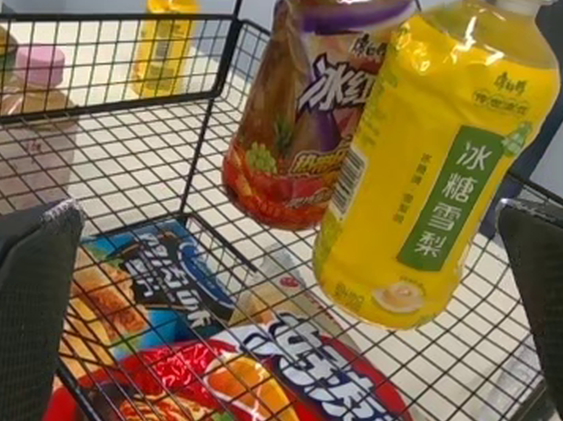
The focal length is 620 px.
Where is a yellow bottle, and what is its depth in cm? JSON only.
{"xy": [466, 92], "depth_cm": 19.6}
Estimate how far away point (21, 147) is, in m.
0.374
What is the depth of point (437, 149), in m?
0.207
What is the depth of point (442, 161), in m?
0.207
